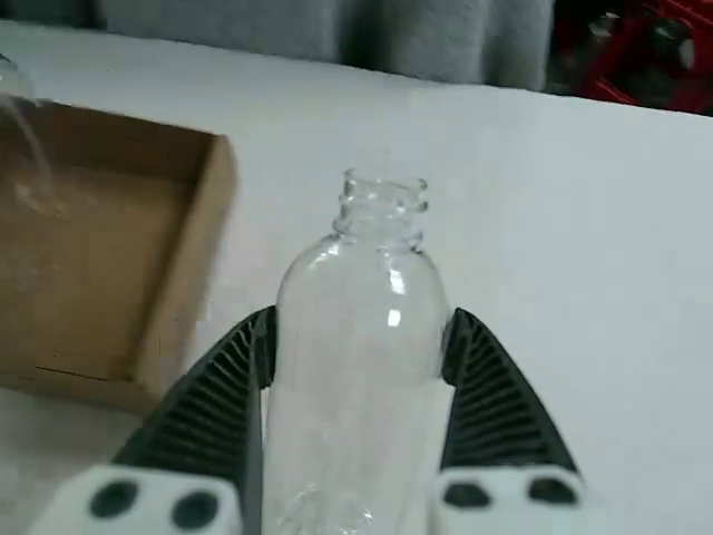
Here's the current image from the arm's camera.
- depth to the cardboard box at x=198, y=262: 0.290 m
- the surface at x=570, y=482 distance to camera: 0.074 m
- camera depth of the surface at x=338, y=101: 0.424 m
